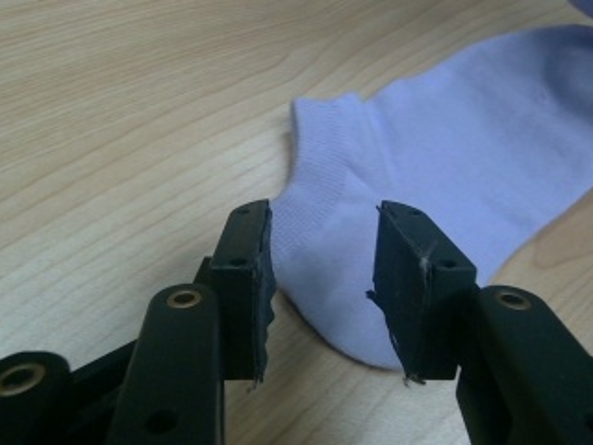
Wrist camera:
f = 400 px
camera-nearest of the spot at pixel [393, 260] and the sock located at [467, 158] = spot at pixel [393, 260]
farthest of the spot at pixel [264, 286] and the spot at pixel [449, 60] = spot at pixel [449, 60]
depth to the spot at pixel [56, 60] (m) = 0.15
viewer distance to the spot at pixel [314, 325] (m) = 0.12
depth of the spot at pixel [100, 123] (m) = 0.14
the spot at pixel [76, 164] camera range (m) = 0.13
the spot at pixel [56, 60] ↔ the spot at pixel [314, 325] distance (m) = 0.14
